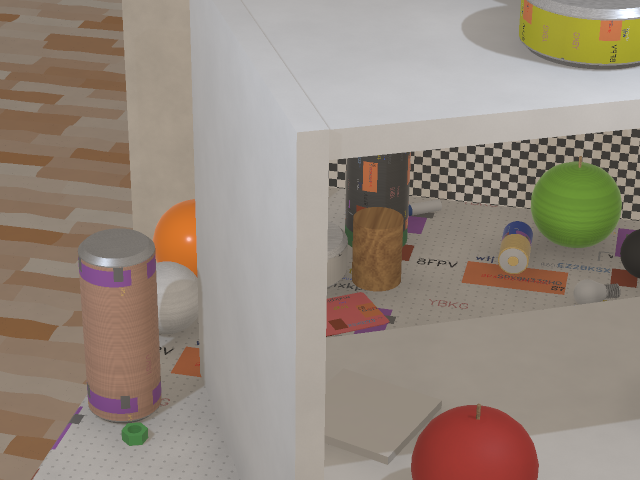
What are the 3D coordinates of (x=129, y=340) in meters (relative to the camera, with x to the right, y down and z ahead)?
(-0.132, 0.070, 1.077)

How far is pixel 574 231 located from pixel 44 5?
132.57 inches

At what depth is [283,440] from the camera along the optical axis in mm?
898

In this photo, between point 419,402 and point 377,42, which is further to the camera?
point 419,402

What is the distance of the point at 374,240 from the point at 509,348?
0.512 ft

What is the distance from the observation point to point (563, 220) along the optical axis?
1.321m

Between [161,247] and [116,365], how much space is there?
0.630 ft

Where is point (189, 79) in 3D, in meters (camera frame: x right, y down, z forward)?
(-0.191, -0.235, 2.274)

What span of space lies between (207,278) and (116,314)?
70 mm

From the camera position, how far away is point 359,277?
4.227 feet

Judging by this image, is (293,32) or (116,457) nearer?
(293,32)

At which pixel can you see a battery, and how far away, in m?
[424, 207], 1.410 m

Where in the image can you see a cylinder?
(377, 248)

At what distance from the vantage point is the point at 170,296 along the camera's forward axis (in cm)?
118.9

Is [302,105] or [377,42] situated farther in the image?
[377,42]

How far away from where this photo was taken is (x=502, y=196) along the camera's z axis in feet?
5.574

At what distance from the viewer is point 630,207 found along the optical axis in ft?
5.482

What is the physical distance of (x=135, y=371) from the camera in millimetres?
1090

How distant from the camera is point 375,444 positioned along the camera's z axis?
105.2cm
